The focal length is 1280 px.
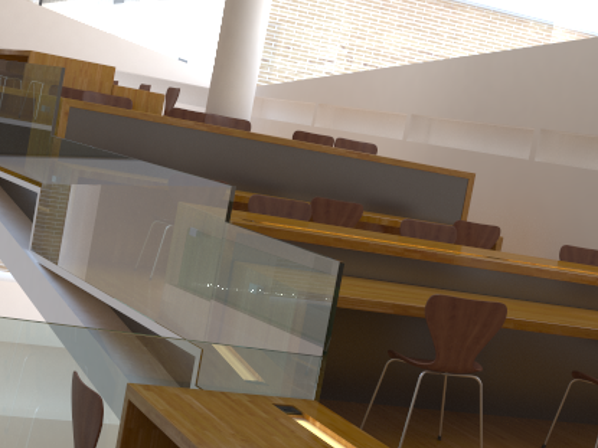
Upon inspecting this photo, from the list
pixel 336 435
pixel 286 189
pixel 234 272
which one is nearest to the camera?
pixel 336 435

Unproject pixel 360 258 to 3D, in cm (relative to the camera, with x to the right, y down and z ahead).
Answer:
(30, 17, 619)

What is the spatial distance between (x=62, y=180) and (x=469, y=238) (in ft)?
9.35

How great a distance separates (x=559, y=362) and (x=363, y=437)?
2.49m

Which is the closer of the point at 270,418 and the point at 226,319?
the point at 270,418

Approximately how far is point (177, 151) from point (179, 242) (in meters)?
2.50

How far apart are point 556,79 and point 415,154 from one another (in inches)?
86.4

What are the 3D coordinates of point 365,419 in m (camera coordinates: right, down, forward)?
(0.29, 0.85, 5.54)

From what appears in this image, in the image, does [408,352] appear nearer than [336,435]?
No

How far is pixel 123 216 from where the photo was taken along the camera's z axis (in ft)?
23.0

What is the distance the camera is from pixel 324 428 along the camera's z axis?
4.50 meters

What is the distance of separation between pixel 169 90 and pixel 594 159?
443 cm

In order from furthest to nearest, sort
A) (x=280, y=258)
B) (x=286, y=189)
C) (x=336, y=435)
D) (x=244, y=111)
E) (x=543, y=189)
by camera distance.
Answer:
1. (x=244, y=111)
2. (x=543, y=189)
3. (x=286, y=189)
4. (x=280, y=258)
5. (x=336, y=435)

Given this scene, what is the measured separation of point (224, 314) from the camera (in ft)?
18.9

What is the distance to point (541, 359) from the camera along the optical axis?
21.7 ft

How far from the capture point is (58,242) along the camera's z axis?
7.92 metres

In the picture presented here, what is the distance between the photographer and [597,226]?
9.43m

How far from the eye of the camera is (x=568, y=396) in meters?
6.71

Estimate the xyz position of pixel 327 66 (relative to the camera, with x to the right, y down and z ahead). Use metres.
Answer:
(0.33, -1.78, 14.48)

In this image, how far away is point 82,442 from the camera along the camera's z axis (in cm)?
406

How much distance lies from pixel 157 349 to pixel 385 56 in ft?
29.1

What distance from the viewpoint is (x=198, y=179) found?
6.20 meters

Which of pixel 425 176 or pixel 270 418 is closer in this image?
pixel 270 418
